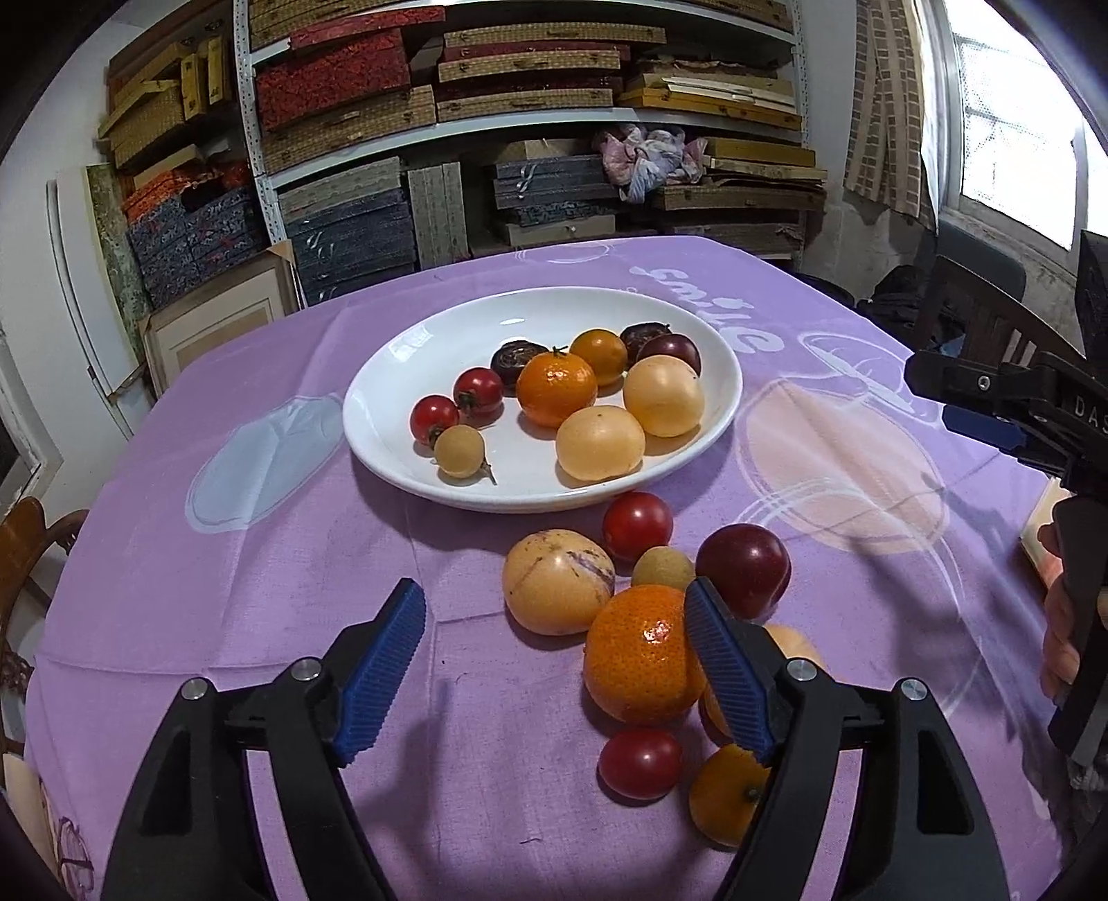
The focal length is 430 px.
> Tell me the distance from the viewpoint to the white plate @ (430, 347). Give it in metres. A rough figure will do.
0.32 metres.
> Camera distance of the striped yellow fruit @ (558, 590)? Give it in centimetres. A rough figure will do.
15 centimetres.
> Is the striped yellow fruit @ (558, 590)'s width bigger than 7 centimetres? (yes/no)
No.
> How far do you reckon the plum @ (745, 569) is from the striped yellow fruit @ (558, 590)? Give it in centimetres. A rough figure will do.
7 centimetres.
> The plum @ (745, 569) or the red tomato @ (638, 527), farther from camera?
The red tomato.
